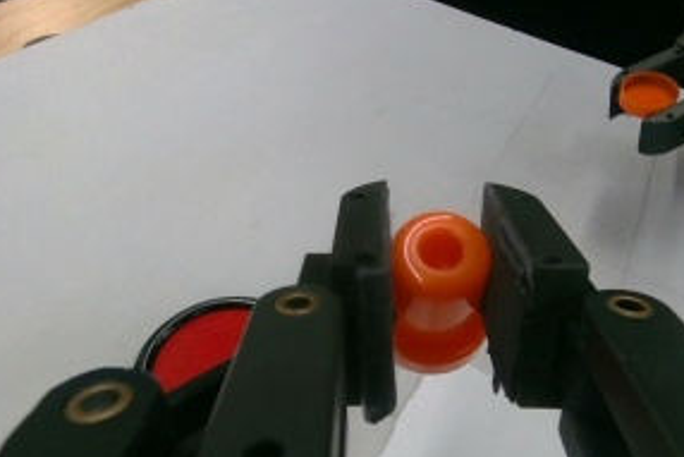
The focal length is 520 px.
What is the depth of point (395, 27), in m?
0.426
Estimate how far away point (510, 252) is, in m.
0.087
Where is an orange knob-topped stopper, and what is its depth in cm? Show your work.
Pixel: (438, 245)
Edges: (441, 214), (441, 372)
Size in pixels = 372 - 214 = 158 px
Real size ≈ 3.1 cm
Depth = focal length · real size / size in pixels = 520 · 3.1 / 158 = 10.2 cm
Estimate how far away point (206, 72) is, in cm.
33.8
